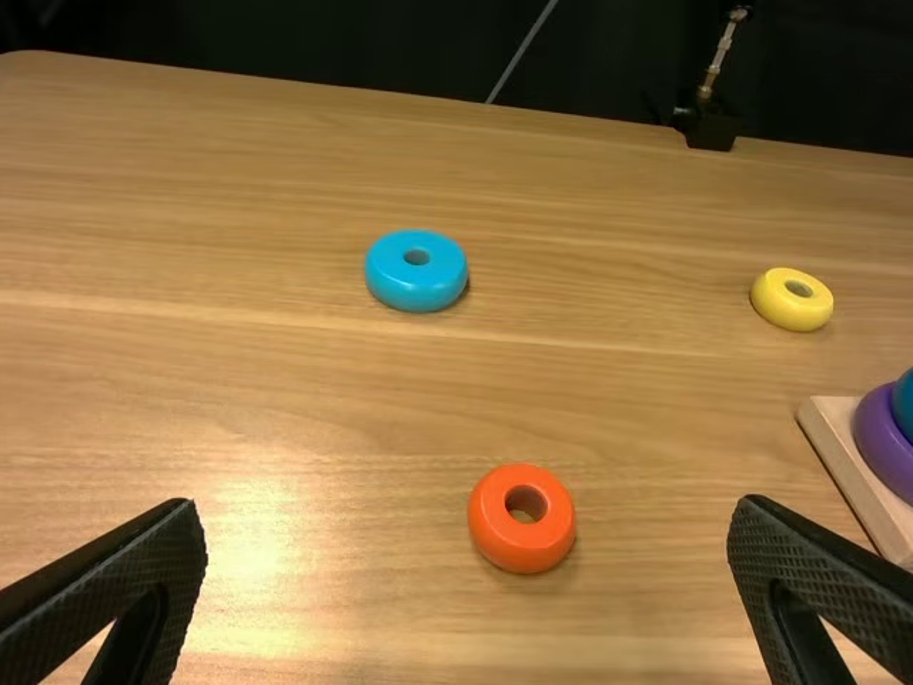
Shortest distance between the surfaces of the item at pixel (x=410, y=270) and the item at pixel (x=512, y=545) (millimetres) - 115 mm
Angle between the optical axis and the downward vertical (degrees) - 47°
